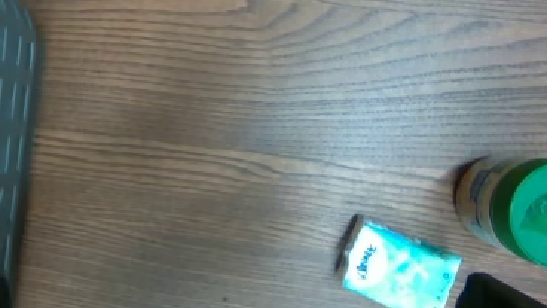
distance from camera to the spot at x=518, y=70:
38 cm
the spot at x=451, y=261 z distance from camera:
36 cm
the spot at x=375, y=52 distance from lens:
38 cm
